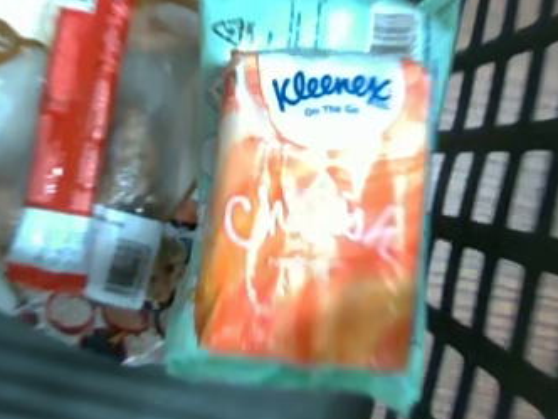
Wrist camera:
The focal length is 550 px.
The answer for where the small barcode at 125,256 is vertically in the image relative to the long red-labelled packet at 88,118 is down.
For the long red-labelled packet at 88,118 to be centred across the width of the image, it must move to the right.
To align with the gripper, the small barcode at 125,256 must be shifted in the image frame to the right.
